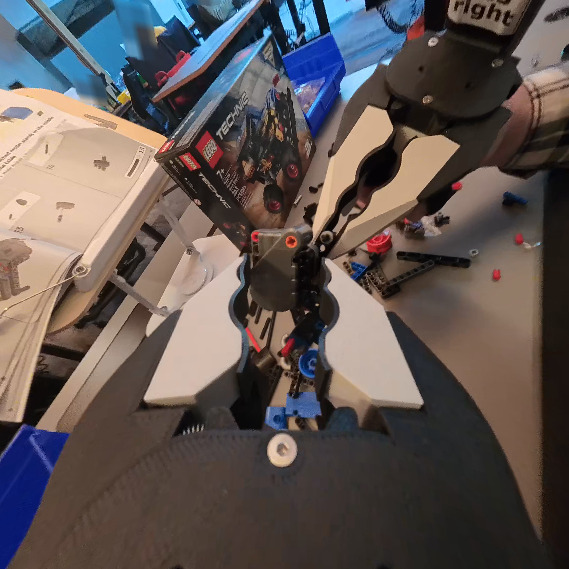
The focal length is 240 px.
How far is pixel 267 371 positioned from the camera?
0.286 m

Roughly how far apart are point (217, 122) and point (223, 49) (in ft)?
8.065

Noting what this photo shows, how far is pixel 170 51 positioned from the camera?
308.8 centimetres

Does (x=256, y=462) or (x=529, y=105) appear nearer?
(x=256, y=462)

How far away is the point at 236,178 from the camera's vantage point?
1.047 ft

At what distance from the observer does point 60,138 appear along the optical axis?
311mm

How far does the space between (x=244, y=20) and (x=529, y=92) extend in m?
2.683

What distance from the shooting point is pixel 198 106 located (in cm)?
32.9

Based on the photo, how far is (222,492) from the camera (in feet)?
0.143

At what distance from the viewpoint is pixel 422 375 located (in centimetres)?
6.8

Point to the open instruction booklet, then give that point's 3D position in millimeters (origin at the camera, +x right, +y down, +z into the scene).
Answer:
[61, 191], at (-271, -114, 290)

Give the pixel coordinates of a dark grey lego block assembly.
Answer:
(277, 271)

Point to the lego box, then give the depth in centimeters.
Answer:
(246, 160), 33.1 centimeters

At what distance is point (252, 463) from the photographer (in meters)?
0.047

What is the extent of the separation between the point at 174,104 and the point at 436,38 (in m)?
3.188

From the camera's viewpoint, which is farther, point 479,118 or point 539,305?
point 539,305

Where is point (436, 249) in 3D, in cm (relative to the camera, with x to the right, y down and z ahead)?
(17.4, -4.0, 27.4)

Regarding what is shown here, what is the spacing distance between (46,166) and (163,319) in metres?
0.264

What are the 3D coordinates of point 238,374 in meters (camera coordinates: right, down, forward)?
(-0.013, 0.026, 0.070)

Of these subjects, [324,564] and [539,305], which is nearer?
[324,564]
